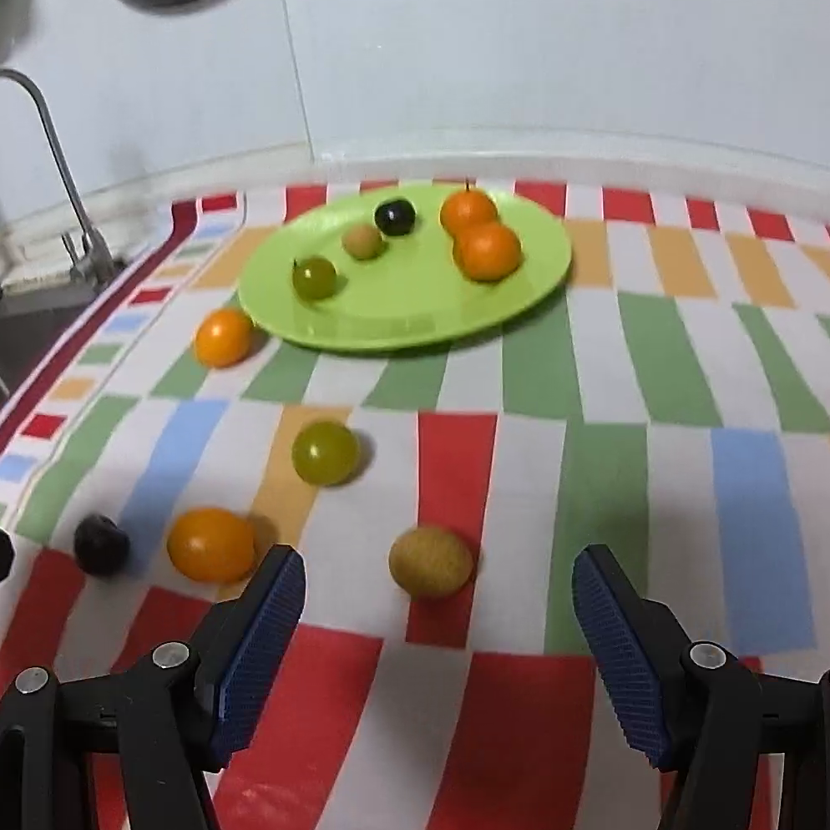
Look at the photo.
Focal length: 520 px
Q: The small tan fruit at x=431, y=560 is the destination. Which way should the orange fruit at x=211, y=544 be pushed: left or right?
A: right
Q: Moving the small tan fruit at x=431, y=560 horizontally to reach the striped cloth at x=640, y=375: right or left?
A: right
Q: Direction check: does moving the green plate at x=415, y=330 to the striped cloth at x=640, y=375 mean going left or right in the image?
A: right
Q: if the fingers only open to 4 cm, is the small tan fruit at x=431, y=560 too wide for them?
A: no
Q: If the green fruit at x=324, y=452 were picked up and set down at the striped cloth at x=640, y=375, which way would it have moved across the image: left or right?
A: right
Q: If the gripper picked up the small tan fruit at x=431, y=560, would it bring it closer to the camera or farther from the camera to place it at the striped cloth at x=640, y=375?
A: farther
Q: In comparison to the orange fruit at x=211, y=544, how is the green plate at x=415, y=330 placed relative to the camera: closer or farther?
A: farther
